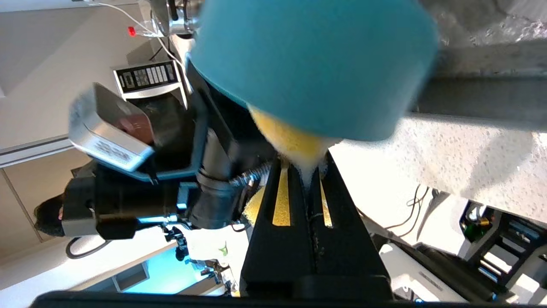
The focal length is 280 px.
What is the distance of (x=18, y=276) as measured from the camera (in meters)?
2.441

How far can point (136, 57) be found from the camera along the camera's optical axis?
1428 millimetres

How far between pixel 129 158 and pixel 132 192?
54mm

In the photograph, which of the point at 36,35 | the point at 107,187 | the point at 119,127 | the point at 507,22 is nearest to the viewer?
the point at 119,127

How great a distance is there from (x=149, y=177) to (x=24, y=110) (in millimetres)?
1513

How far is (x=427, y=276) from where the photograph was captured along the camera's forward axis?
0.455 meters

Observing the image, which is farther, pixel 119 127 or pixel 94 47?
pixel 94 47

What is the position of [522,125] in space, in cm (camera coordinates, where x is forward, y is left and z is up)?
(27.3, -24.9, 2.9)

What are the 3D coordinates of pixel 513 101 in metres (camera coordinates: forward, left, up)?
(0.342, -0.299, 0.067)

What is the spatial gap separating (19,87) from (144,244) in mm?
2083

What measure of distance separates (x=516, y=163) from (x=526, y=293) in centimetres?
100.8

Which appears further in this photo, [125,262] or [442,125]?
[125,262]

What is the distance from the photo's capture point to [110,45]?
4.485 ft

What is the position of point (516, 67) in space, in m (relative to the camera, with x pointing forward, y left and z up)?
(0.422, -0.373, 0.134)

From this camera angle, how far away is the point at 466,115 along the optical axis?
32.4 cm

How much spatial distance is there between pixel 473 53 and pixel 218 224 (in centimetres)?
50.7

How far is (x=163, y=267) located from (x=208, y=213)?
441.7 cm

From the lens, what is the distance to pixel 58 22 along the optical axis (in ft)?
4.060

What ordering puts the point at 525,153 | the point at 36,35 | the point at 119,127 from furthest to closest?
the point at 36,35, the point at 525,153, the point at 119,127

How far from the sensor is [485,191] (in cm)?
32.2

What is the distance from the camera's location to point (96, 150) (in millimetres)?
160

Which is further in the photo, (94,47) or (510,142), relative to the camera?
(94,47)

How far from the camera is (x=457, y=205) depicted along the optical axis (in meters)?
1.003
